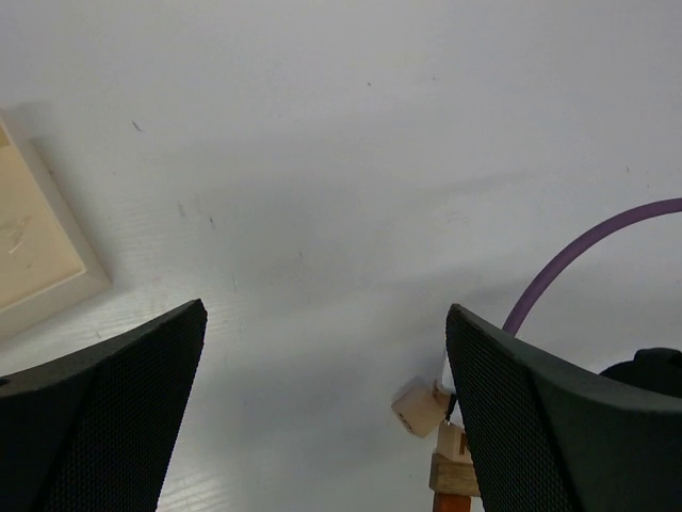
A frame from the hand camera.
[request] Is the pale board at (32, 256) nearer than 70cm to the camera or not?
(A) Yes
(B) No
[reply] (A) Yes
[request] Please give distance of the pale board at (32, 256) from pixel (622, 369).
(A) 40.8cm
(B) 13.8cm
(C) 23.7cm
[reply] (A) 40.8cm
[request] Pixel (588, 197): less than 80cm from camera?
(A) No
(B) Yes
[reply] (B) Yes
[request] Depth to pixel (596, 118), please.
(A) 53.0cm
(B) 13.4cm
(C) 6.7cm
(D) 26.6cm
[reply] (A) 53.0cm
[request] What depth would a depth sensor at the camera report for pixel (504, 428)?
(A) 9.4cm
(B) 5.2cm
(C) 17.2cm
[reply] (A) 9.4cm
